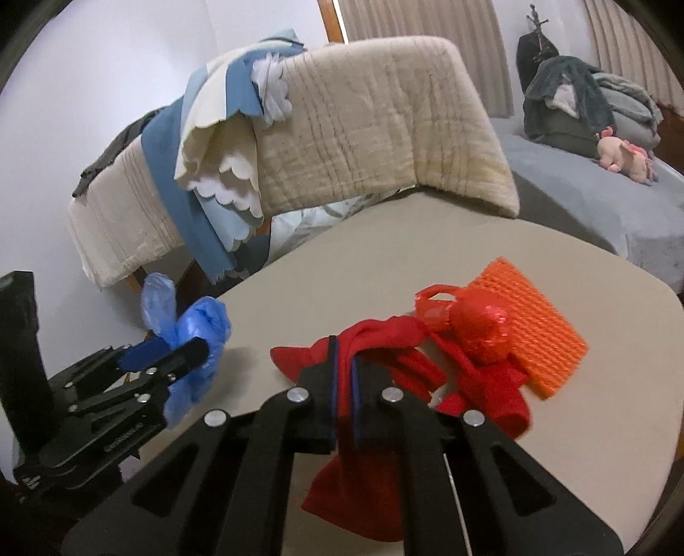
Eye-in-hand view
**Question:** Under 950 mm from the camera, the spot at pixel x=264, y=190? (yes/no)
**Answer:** Yes.

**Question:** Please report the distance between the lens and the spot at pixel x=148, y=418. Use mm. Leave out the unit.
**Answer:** 84

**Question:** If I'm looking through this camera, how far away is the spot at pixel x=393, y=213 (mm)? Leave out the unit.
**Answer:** 414

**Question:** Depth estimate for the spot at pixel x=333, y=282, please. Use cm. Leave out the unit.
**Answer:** 31.6

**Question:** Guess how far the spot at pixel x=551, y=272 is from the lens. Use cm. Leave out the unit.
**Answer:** 23.7

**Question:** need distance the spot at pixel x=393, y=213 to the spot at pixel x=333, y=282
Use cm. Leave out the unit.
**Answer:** 17.5

